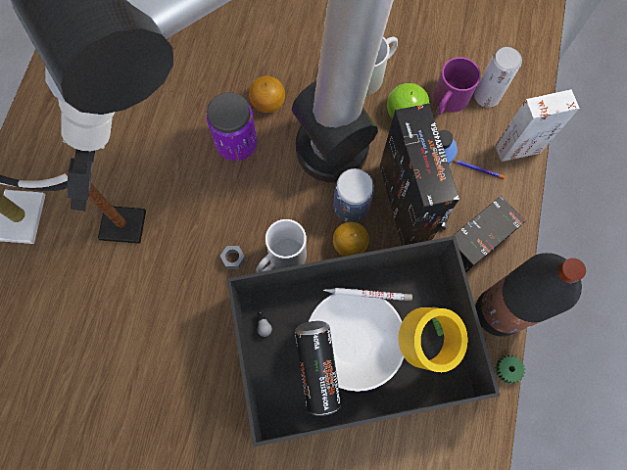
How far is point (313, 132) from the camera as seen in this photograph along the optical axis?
3.292 ft

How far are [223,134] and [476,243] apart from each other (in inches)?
18.86

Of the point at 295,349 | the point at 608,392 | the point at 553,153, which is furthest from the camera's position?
the point at 553,153

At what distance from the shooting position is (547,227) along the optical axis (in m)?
1.830

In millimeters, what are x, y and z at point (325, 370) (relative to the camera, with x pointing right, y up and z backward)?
(18, -200, -869)

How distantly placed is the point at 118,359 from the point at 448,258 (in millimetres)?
599

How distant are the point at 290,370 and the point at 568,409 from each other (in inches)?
30.15

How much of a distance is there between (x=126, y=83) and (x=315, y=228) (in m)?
0.592

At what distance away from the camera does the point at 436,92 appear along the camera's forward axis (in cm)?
115.9

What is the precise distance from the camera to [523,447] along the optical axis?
1623 mm

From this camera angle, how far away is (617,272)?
1.296 m

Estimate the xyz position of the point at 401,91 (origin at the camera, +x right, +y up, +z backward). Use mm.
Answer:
(165, 270, -1106)

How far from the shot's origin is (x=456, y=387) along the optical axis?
1.010 meters

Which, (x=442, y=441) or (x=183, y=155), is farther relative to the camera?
(x=183, y=155)

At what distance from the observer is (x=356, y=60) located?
2.653ft

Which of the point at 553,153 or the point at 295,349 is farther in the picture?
the point at 553,153

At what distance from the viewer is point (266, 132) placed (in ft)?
3.795

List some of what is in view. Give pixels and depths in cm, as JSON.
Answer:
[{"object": "nut", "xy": [229, 251], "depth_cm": 106.9}, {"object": "gear", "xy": [506, 371], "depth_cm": 100.2}]
